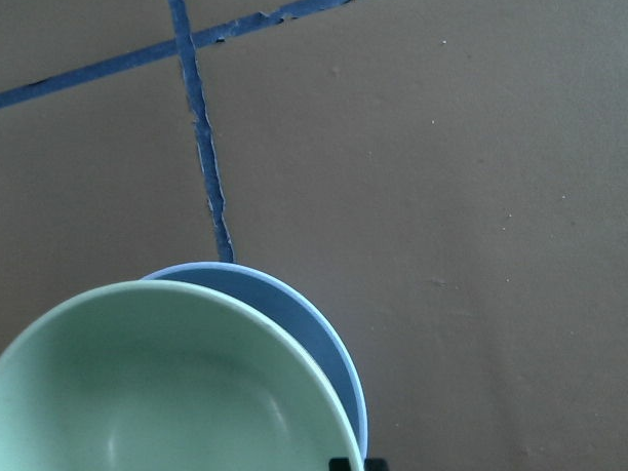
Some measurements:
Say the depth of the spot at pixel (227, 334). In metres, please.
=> 0.183 metres
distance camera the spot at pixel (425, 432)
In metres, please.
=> 0.244 metres
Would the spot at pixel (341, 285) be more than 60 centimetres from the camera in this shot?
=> No
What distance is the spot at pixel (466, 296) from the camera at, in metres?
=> 0.245 metres
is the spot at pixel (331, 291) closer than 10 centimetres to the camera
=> No
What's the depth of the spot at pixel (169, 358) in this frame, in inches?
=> 7.5 inches
